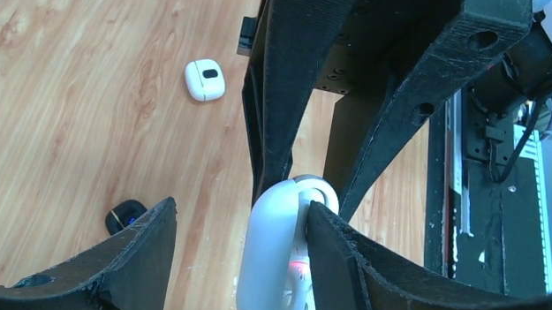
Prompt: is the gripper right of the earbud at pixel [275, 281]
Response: No.

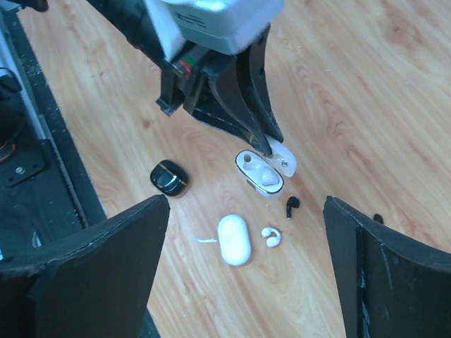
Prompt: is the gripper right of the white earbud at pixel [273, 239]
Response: No.

